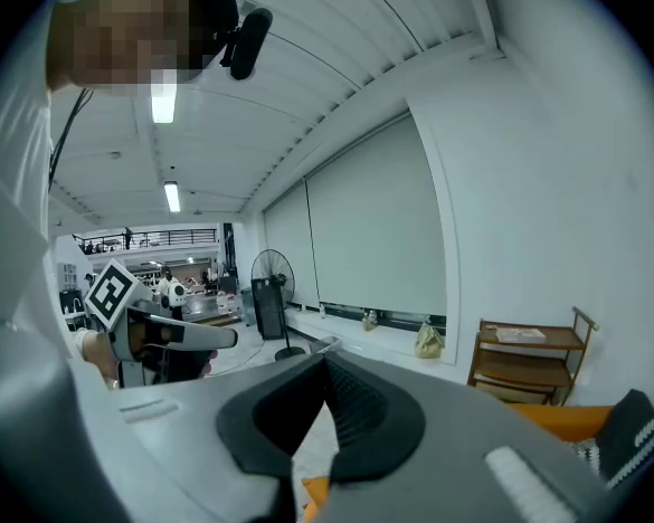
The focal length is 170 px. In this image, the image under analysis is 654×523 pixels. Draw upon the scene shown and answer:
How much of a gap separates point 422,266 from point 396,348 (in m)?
0.801

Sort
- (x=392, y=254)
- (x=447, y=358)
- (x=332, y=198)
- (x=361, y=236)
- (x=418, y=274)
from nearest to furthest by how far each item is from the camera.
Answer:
(x=447, y=358) < (x=418, y=274) < (x=392, y=254) < (x=361, y=236) < (x=332, y=198)

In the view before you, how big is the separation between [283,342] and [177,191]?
2796 millimetres

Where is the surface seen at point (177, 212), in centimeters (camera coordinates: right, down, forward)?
(-341.3, -114.3, 304.5)

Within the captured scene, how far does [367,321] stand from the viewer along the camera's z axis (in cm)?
179.0

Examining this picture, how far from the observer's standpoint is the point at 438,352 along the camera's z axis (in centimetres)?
111.0

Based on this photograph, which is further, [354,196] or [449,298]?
[354,196]

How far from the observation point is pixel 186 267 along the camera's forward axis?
522.1 cm

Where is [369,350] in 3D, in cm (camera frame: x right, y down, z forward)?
(45.3, 93.9, 163.9)

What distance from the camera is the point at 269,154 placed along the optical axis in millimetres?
2250

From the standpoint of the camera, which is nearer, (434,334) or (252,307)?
(434,334)

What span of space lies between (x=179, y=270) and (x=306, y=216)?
5.885 m

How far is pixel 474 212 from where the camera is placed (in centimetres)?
92.6

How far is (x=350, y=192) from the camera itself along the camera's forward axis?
190.2 cm

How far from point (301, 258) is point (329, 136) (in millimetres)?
1814

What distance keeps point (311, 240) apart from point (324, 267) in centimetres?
48.3

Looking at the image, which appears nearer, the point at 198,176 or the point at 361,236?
the point at 361,236

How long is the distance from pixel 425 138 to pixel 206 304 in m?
5.713

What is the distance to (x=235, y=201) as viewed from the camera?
349.2 cm

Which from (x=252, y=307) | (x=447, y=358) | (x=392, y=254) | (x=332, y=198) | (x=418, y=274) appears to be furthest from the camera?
(x=252, y=307)

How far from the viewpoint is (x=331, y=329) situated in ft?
6.881

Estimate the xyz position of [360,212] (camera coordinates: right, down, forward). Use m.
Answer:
(0.373, -0.542, 1.836)

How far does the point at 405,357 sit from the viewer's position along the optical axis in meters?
1.353
